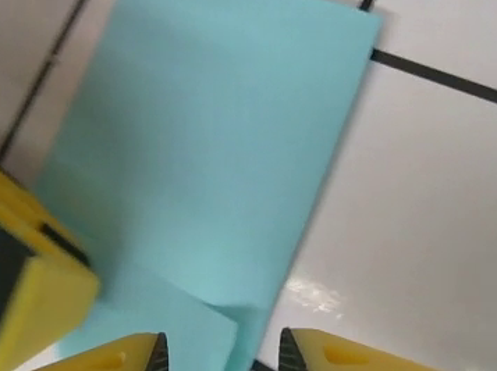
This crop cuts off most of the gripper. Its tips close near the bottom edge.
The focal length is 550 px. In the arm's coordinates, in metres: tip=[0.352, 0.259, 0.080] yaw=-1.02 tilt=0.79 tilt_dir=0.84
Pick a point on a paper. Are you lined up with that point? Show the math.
Paper: at (192, 150)
Where the gripper would land, going straight down: (292, 341)
Gap right in the image ≈ -0.029 m
Gap up in the image ≈ 0.060 m
Image right, in the arm's axes = (cos(yaw), sin(yaw)) = (cos(-1.02), sin(-1.02)) = (0.523, -0.852)
Image up, in the arm's axes = (-sin(yaw), cos(yaw)) = (0.852, 0.523)
Move = gap right × image right + gap up × image up = -0.029 × (0.523, -0.852) + 0.060 × (0.852, 0.523) = (0.036, 0.056) m
Goal = tip + move = (0.352, 0.259) + (0.036, 0.056) = (0.388, 0.315) m
Distance to move = √(0.036² + 0.056²) = 0.067 m
Lined up (within 0.02 m)? 0.067 ≥ 0.02, so no
